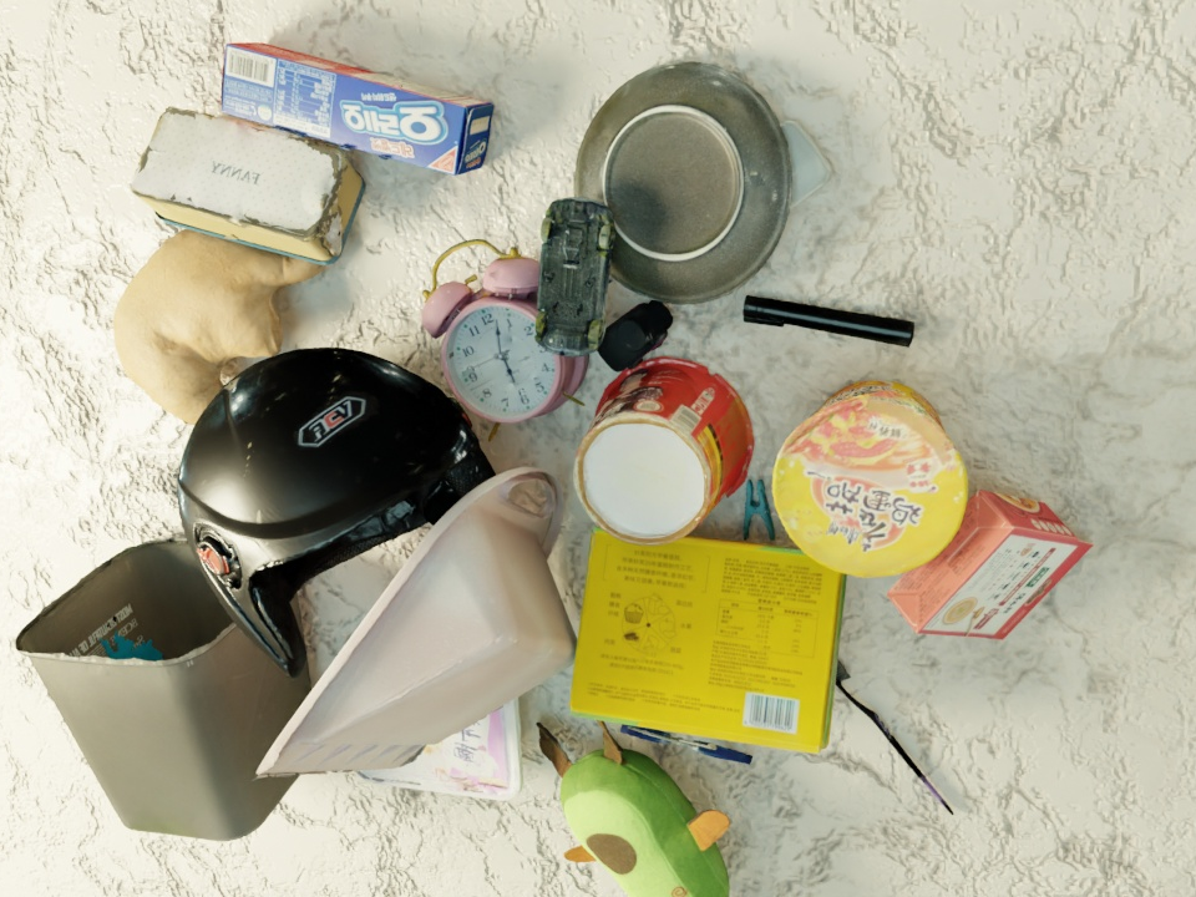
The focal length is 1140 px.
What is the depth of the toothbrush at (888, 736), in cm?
99.2
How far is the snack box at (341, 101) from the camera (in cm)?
89.5
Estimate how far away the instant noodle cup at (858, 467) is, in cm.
86.5
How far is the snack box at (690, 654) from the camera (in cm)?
93.6
